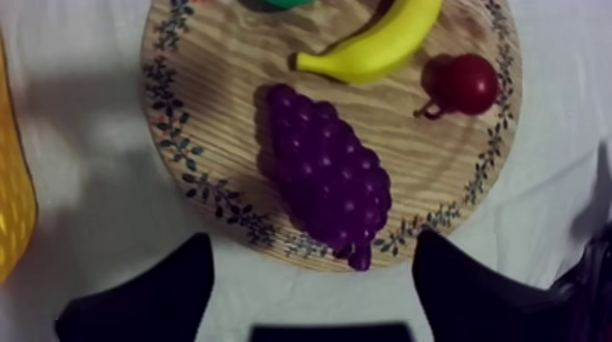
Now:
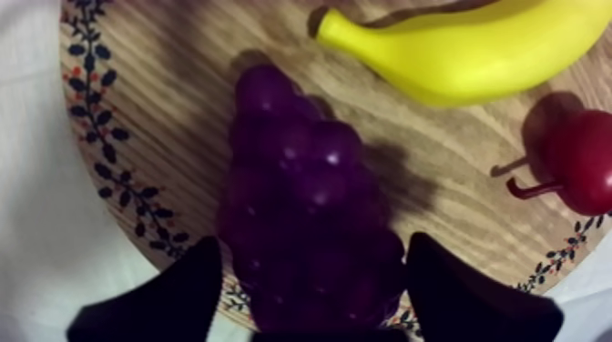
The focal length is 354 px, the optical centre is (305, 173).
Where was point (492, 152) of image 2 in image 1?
[409, 103]
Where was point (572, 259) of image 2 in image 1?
[499, 155]
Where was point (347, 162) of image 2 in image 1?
[332, 116]
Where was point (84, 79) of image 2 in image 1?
[167, 122]
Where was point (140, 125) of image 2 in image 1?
[209, 142]
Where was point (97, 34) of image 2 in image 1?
[171, 93]
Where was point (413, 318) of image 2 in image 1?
[408, 226]
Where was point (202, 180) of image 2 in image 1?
[253, 166]
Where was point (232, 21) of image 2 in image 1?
[248, 71]
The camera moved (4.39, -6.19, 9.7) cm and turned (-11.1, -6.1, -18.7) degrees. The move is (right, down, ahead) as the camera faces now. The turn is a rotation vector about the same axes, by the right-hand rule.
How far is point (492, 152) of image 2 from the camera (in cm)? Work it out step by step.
Match in image 1: (409, 103)
Lens distortion: too large to triangulate
Estimated depth ≈ 15.1 cm
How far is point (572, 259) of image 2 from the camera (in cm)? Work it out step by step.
Match in image 1: (499, 155)
Lens distortion: too large to triangulate
Estimated depth ≈ 17.5 cm
